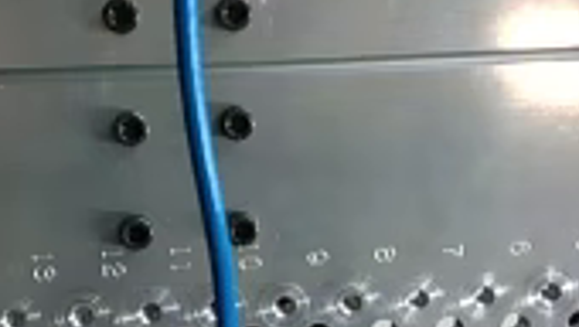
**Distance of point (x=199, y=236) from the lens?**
11.6in

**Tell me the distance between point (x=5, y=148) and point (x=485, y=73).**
5.4in

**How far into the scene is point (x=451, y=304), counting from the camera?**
12.1in

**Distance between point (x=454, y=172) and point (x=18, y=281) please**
5.1in

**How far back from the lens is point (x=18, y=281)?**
11.5in

